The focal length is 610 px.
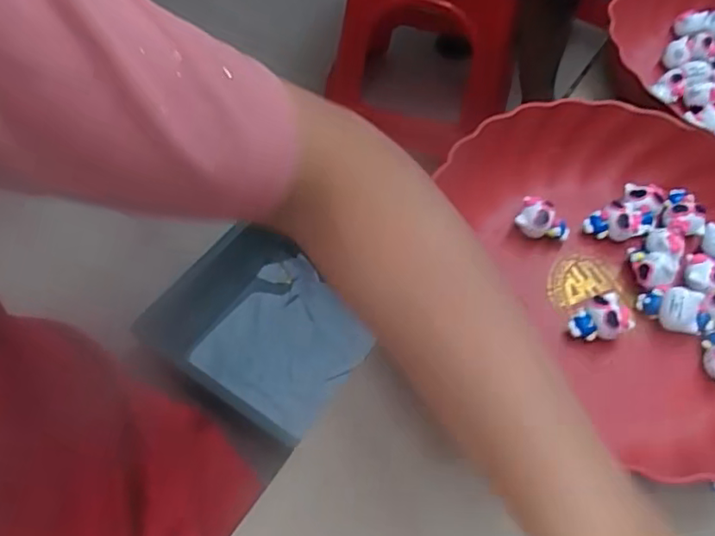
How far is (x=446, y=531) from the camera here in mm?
296

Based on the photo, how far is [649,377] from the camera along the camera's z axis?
346mm

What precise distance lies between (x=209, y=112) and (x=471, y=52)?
4.214 feet

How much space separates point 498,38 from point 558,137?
992 millimetres

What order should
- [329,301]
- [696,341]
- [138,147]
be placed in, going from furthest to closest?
1. [329,301]
2. [696,341]
3. [138,147]

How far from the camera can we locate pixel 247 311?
1.167 m

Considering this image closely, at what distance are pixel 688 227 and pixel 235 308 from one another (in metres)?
0.903

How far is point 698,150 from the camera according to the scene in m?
0.399

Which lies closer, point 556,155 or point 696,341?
point 696,341

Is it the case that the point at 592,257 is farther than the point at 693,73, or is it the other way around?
the point at 693,73

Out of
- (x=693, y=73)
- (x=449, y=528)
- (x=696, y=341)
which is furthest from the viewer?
(x=693, y=73)

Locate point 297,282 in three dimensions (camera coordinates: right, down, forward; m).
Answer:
(-0.115, 0.028, 1.188)

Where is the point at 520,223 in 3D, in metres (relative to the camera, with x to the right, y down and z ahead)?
(0.105, -0.029, 0.386)

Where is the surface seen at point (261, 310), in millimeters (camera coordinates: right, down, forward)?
(-182, 81, 1167)

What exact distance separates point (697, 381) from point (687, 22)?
0.339 m

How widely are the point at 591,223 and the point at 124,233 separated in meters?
0.712

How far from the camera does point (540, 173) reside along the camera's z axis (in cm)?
41.0

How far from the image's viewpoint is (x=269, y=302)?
3.864ft

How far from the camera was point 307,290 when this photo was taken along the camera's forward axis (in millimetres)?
1179

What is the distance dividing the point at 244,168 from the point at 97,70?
0.203 ft

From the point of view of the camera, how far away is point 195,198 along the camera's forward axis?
238 mm

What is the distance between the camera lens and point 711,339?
0.352 metres

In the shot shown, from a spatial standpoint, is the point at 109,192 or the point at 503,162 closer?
the point at 109,192
